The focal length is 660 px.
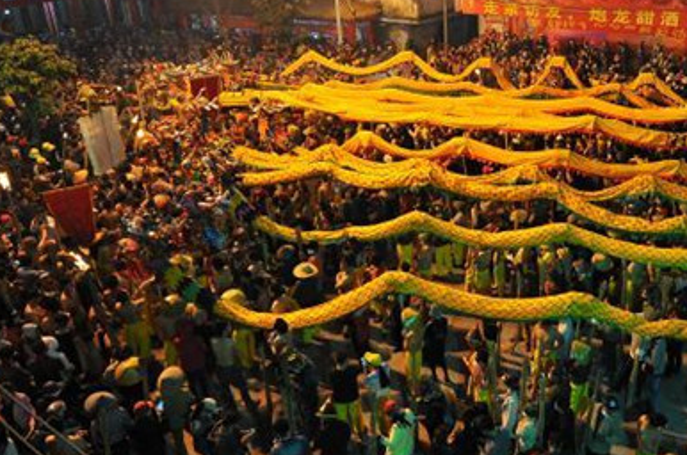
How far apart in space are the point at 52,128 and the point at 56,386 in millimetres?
13835

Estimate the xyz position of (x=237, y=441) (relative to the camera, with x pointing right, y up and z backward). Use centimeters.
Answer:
(-111, -248, -853)

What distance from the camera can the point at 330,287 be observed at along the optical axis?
1315cm

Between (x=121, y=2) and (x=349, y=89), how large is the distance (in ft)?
94.5

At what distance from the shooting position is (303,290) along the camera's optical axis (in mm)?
10947

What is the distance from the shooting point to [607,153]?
15.3 meters

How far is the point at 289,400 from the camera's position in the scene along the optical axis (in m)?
9.31

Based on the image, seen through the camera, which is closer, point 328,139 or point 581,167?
point 581,167

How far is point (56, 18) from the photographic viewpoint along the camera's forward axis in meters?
39.8

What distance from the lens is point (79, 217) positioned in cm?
1569

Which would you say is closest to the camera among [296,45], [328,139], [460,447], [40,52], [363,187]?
[460,447]

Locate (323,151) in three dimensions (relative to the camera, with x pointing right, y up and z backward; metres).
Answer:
(-0.31, 1.61, -14.21)

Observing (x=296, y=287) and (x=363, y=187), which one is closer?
(x=296, y=287)

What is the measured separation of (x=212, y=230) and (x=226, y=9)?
27616 mm

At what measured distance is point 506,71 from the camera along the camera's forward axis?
23.9 metres

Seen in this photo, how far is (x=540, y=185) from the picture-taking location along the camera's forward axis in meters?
11.4

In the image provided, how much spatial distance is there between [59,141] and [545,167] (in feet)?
46.4

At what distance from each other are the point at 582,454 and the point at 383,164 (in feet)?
23.6

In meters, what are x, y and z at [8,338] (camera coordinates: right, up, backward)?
(-4.38, -1.46, -10.66)

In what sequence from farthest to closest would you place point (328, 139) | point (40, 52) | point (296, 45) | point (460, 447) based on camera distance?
point (296, 45) > point (40, 52) > point (328, 139) > point (460, 447)

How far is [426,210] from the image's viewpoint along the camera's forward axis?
13968mm

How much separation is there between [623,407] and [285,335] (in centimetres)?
500
